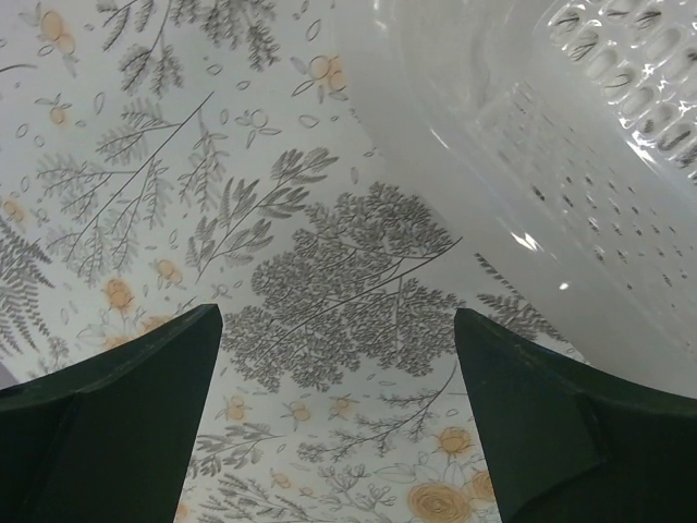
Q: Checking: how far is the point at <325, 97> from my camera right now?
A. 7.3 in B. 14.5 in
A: A. 7.3 in
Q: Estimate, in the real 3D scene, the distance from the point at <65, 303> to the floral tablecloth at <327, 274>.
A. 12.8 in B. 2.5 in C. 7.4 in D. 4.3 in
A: C. 7.4 in
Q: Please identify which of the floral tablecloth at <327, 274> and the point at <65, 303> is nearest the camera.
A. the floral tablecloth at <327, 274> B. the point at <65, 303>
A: A. the floral tablecloth at <327, 274>
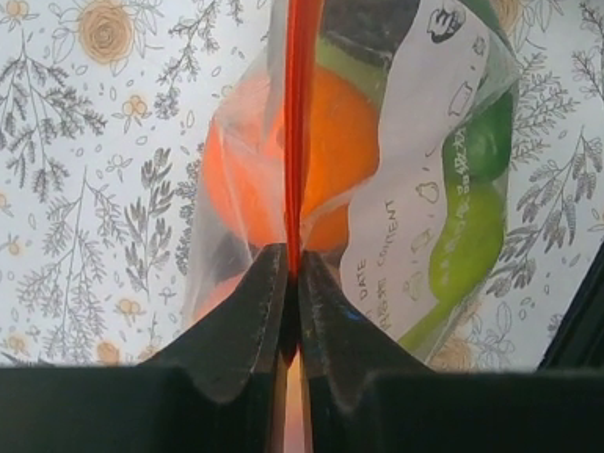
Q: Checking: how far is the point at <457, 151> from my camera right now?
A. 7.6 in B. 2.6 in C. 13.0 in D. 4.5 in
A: A. 7.6 in
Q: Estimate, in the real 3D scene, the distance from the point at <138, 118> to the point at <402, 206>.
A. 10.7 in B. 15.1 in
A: A. 10.7 in
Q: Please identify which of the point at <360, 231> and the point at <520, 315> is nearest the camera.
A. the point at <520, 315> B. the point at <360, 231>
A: B. the point at <360, 231>
